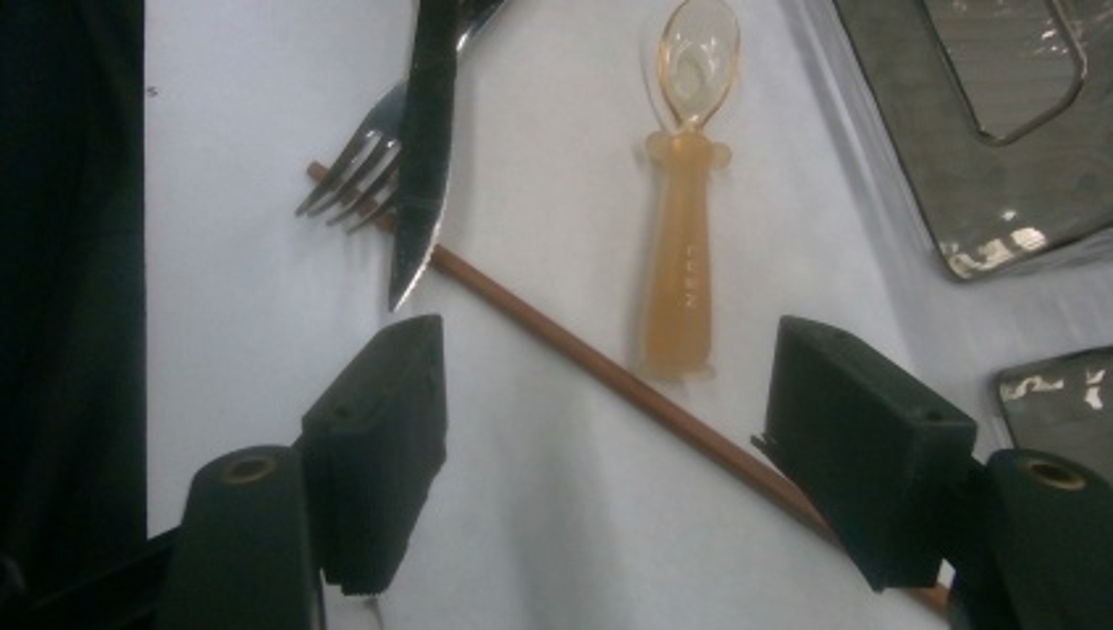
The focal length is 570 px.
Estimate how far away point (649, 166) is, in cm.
18.6
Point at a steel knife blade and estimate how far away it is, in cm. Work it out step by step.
Pixel: (426, 119)
Edge pixels: (403, 154), (450, 158)
Size in pixels = sqrt((450 - 403)^2 + (158 - 154)^2) = 47 px
Actual size ≈ 1.3 cm
Depth = focal length * actual size / size in pixels = 570 * 1.3 / 47 = 15.8 cm
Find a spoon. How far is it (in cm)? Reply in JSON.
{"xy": [696, 48], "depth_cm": 20.5}
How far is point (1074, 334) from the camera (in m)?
0.204
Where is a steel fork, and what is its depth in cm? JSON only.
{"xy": [358, 185], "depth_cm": 16.0}
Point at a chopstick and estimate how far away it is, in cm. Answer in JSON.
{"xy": [746, 468], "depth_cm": 16.1}
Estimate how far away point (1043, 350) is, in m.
0.199
